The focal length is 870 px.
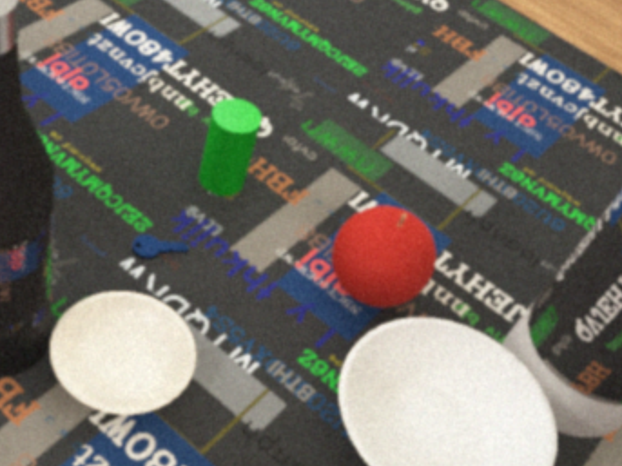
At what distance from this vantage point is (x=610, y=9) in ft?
7.716

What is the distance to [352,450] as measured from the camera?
0.504 meters

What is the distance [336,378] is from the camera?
534 millimetres

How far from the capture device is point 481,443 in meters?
0.526

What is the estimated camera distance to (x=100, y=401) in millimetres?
472
